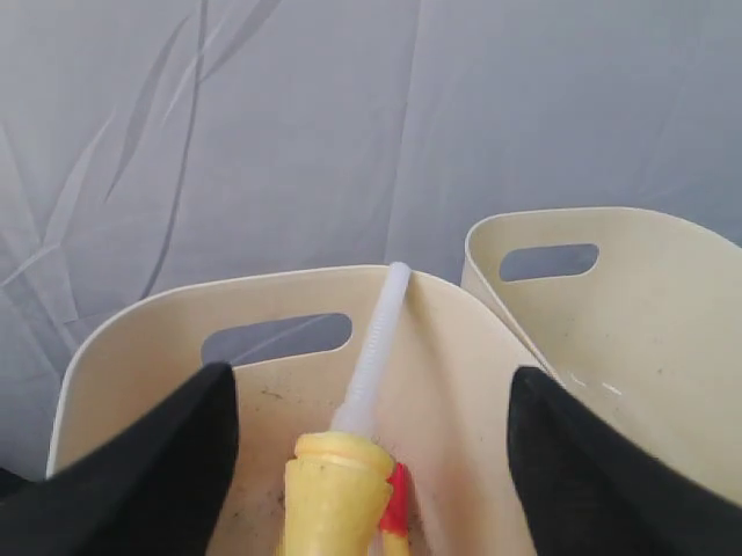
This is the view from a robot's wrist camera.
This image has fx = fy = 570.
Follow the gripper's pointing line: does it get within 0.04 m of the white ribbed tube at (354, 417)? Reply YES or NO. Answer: NO
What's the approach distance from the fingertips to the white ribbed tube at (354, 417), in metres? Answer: 0.081 m
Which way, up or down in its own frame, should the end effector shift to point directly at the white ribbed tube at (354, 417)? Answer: down
